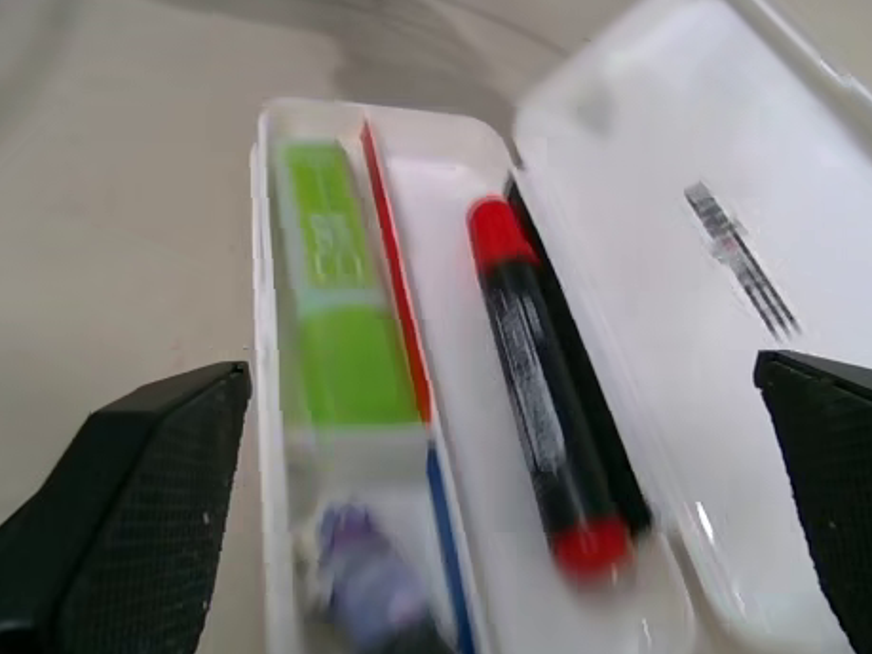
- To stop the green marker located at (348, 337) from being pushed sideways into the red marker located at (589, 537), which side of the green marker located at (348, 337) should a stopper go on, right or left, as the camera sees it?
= right
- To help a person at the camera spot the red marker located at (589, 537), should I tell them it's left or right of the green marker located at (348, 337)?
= right
